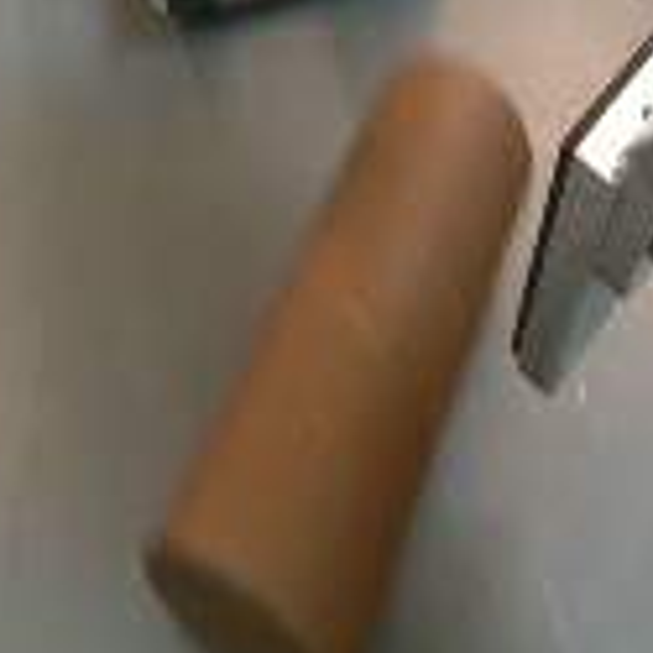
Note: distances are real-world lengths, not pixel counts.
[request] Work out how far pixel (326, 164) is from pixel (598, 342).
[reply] They're about 3.1in apart.
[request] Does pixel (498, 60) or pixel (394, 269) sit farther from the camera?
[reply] Pixel (498, 60) is more distant.
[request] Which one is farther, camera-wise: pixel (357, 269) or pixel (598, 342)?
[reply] I'd go with pixel (598, 342).
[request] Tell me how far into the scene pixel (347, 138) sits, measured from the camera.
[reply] I'd say 8.8in.
